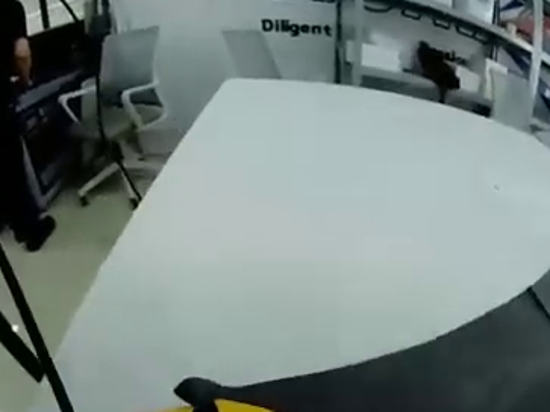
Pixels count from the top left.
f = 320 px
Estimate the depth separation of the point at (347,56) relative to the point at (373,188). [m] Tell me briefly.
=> By about 1.70 meters.
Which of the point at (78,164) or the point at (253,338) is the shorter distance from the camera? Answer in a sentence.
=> I'd say the point at (253,338).
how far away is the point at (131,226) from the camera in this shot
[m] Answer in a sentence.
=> The point at (131,226) sits about 0.28 meters away.
